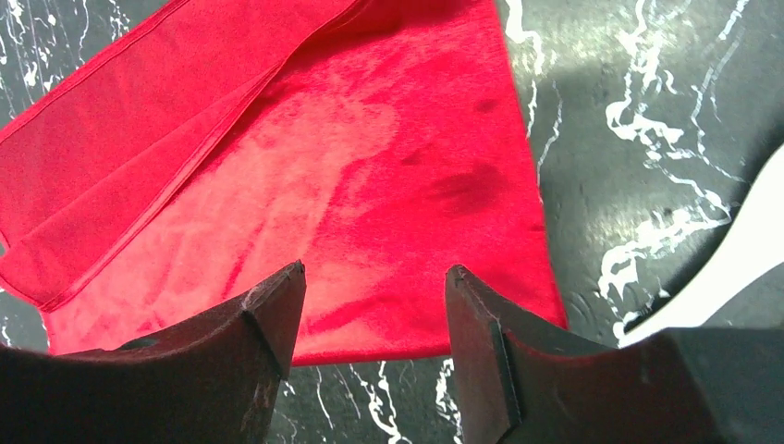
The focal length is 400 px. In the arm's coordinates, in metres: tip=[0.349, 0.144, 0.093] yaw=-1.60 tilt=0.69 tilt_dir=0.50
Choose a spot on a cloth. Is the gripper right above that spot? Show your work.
Cloth: pixel (278, 131)
Going straight down, the gripper lands at: (428, 222)
Gap right in the image ≈ -0.094 m
Gap up in the image ≈ 0.045 m
Image right, in the arm's axes = (cos(yaw), sin(yaw)) = (cos(-1.60), sin(-1.60)) = (-0.029, -1.000)
Image up, in the arm's axes = (-sin(yaw), cos(yaw)) = (1.000, -0.029)
Move = gap right * image right + gap up * image up = -0.094 * (-0.029, -1.000) + 0.045 * (1.000, -0.029) = (0.048, 0.093) m
Target = tip + move = (0.349, 0.144) + (0.048, 0.093) = (0.397, 0.237) m
Length of the move = sqrt(0.048^2 + 0.093^2) = 0.105 m
Lined up (within 0.02 m)? 0.105 >= 0.02, so no
